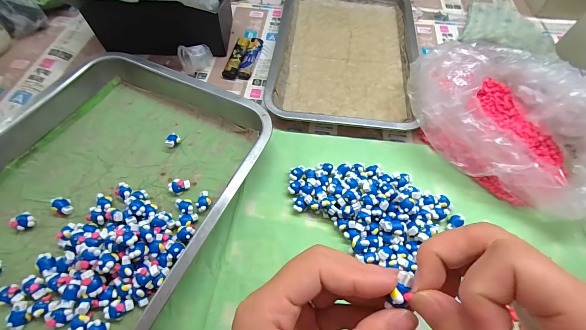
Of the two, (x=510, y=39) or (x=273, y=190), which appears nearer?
(x=273, y=190)

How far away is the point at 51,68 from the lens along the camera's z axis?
0.379 m

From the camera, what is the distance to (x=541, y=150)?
32.5 cm

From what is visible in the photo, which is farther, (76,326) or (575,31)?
(575,31)

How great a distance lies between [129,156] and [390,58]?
0.395m

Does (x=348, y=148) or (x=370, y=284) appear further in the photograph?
(x=348, y=148)

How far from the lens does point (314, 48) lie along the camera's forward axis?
1.439 ft

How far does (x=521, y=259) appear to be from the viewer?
0.107 metres

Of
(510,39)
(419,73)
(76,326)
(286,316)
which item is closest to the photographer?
(286,316)

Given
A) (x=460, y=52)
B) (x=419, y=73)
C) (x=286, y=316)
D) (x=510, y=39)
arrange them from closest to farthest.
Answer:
(x=286, y=316) < (x=460, y=52) < (x=419, y=73) < (x=510, y=39)

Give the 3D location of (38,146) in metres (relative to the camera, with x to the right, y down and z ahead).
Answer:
(-0.290, -0.021, 0.317)

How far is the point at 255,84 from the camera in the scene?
402 millimetres

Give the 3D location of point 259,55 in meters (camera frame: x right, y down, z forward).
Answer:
(-0.051, -0.169, 0.431)

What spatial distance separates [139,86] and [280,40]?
0.687 ft

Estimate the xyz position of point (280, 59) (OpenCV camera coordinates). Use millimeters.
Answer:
(-18, -150, 398)

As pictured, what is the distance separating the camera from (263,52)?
43.5 centimetres

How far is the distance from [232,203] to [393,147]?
0.207 m

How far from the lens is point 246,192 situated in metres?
0.313

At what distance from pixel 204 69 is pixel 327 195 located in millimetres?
267

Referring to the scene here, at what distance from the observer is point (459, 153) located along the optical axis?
1.041 feet

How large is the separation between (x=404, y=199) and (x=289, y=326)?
198mm

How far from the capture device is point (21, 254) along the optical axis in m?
0.278

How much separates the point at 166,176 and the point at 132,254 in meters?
0.099
